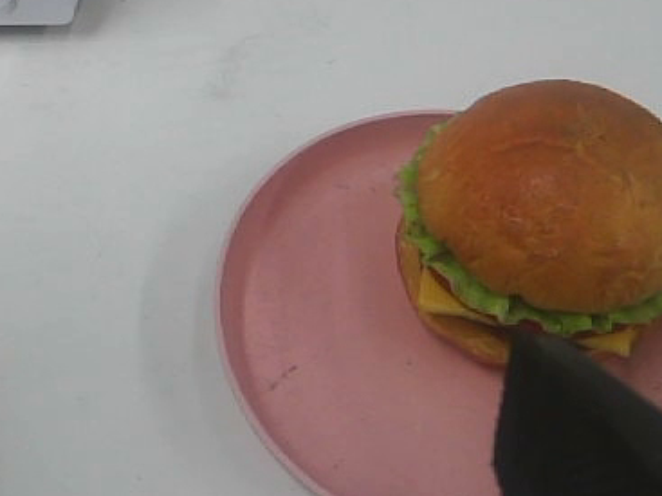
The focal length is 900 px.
The approach-axis offset between the TCP and the pink plate located at (318,332) is 9.5 inches.
Measured against the claw, the pink plate located at (318,332) lies right.
Only counting the approach direction, the burger located at (552,213) is forward of the fingertip plane by 7.6 inches.
The lateral shift required before the jaws line up with the burger located at (552,213) is 4.5 inches right.
